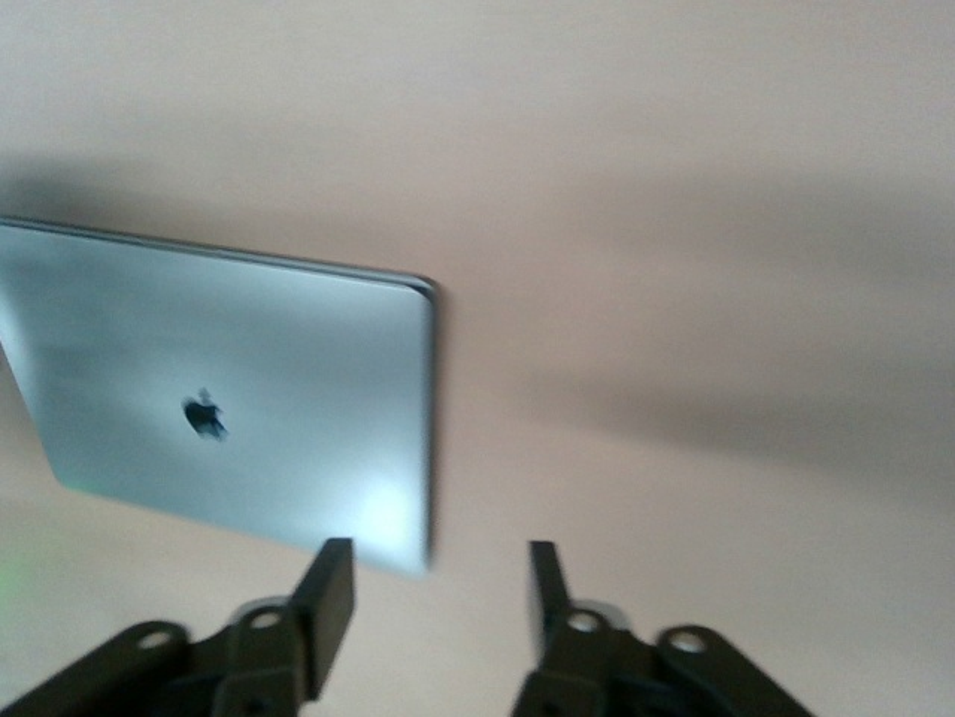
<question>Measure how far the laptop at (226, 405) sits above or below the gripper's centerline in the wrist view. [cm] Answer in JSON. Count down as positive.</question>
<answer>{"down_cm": -0.8}</answer>
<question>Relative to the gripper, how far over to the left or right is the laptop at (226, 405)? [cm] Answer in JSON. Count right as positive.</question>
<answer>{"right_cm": -14.9}</answer>
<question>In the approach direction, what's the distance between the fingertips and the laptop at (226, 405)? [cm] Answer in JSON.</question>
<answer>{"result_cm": 20.5}</answer>
